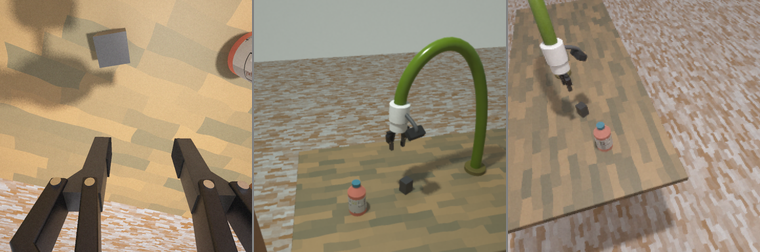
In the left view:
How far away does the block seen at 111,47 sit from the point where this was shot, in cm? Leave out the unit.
21.1
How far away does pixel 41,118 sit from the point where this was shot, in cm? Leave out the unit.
32.5
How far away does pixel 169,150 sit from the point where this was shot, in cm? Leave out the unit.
37.6
